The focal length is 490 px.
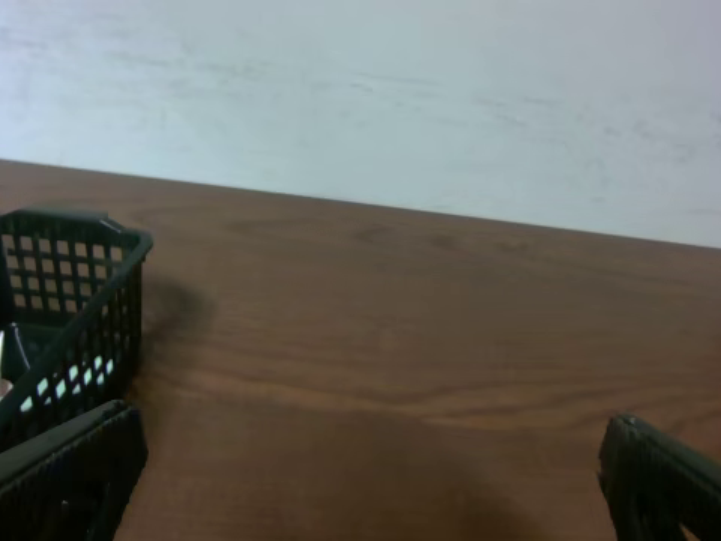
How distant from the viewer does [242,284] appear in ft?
1.434

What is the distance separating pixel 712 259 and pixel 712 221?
0.050 meters

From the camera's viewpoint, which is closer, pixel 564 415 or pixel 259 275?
pixel 564 415

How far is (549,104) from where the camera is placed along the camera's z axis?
1.801ft

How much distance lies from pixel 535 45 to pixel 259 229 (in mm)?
358

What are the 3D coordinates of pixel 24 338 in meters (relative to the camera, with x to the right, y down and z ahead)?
(-0.235, 0.048, 0.342)

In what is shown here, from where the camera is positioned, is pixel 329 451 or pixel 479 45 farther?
pixel 479 45

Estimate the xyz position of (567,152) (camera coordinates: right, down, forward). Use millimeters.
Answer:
(247, -141, 576)

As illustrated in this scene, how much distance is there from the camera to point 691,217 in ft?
2.001

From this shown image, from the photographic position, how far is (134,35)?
531 millimetres

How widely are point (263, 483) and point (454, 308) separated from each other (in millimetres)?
233

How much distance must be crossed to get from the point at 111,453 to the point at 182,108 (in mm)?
555

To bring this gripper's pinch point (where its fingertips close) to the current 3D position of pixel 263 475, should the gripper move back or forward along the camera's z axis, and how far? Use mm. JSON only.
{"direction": "forward", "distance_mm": 182}

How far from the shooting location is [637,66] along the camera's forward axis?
1.722 feet

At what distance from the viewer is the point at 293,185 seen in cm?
61.3

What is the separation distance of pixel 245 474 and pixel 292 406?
5.6 centimetres

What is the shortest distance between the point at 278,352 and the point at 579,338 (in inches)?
10.19

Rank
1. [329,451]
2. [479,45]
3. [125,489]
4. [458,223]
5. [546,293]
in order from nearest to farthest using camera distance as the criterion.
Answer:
[125,489] → [329,451] → [546,293] → [479,45] → [458,223]

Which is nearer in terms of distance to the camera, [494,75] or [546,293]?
[546,293]

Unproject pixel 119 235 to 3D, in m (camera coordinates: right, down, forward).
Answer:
(-0.158, -0.023, 0.321)

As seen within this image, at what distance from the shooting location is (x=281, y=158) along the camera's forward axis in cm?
59.6

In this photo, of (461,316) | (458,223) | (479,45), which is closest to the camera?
(461,316)

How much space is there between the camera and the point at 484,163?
58.7 centimetres

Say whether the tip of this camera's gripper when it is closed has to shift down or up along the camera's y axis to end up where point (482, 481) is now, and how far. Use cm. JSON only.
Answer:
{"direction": "down", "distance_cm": 9.1}

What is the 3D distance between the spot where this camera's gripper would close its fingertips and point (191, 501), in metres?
0.208

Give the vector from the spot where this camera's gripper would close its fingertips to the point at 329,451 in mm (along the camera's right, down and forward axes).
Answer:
(-20, 75, 201)

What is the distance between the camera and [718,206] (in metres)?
0.601
